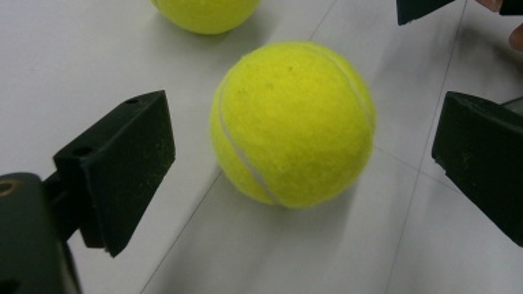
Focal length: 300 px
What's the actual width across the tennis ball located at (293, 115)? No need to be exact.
59 millimeters
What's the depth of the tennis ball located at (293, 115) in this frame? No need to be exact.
92 millimeters
